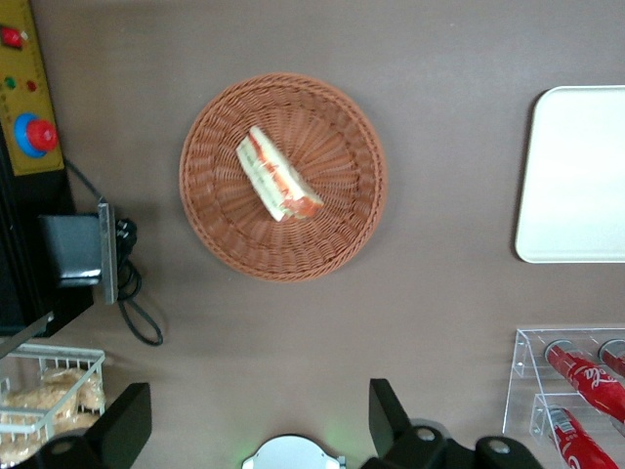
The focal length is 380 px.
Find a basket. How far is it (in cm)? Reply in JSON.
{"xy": [226, 235], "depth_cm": 58.7}
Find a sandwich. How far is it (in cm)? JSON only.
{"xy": [275, 176], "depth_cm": 51.0}
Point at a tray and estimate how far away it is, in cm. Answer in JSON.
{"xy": [576, 176], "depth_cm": 57.1}
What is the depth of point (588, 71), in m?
0.535
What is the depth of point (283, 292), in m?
0.629
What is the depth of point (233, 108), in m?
0.528
